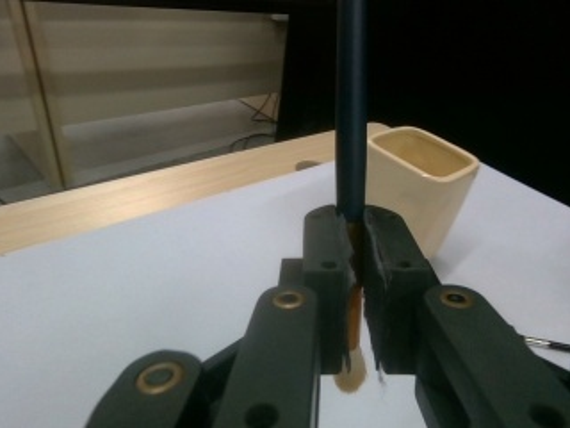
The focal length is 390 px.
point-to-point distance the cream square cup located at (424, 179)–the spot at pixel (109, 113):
55.5 inches.
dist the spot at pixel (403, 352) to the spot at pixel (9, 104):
57.7 inches.
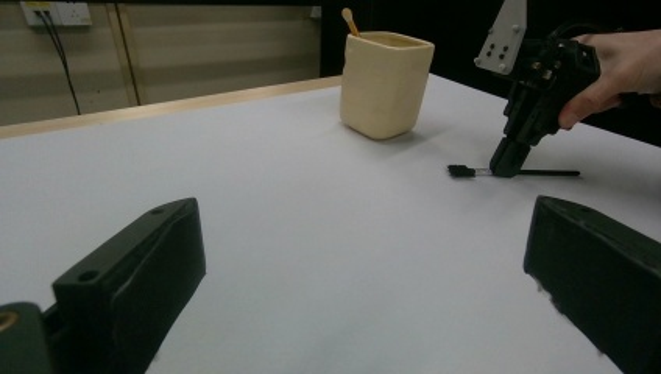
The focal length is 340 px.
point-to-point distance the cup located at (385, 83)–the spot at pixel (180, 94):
54.9 inches.
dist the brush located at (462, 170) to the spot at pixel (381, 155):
3.5 inches.
